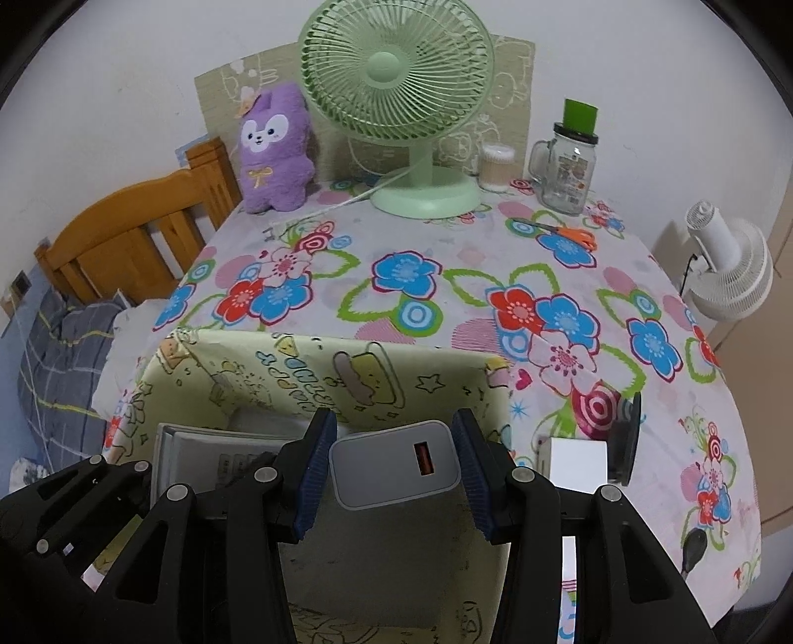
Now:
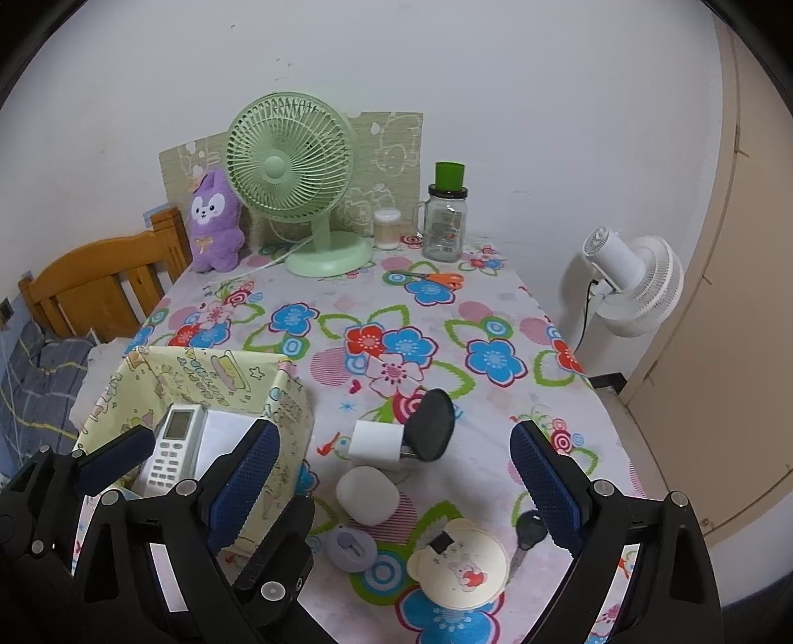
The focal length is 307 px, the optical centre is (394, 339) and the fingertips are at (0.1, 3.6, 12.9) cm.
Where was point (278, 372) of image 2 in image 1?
[496, 389]
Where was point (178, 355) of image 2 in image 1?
[258, 349]
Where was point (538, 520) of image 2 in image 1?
[700, 539]
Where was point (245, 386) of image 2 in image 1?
[395, 400]
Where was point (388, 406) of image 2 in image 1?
[568, 409]
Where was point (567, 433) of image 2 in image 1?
[718, 439]
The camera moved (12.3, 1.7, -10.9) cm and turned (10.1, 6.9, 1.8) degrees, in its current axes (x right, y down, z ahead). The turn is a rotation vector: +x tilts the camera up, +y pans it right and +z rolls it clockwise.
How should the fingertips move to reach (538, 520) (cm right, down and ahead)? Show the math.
In image 1: (700, 539)
Lens distortion: too large to triangulate
Depth ≈ 21.8 cm
Right of the camera ≈ 13.0 cm
Down from the camera ≈ 16.4 cm
From the fingertips = (right, down, depth) - fingertips = (13.0, 16.4, 21.8) - (0.1, 3.6, 12.9) = (12.9, 12.8, 8.9) cm
Between the fingers? no
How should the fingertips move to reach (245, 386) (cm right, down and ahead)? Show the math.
In image 1: (395, 400)
Lens distortion: too large to triangulate
Depth ≈ 26.2 cm
Right of the camera ≈ -14.1 cm
Down from the camera ≈ 4.5 cm
From the fingertips = (right, down, depth) - fingertips = (-14.1, 4.5, 26.2) - (0.1, 3.6, 12.9) = (-14.2, 0.9, 13.3) cm
Between the fingers? no
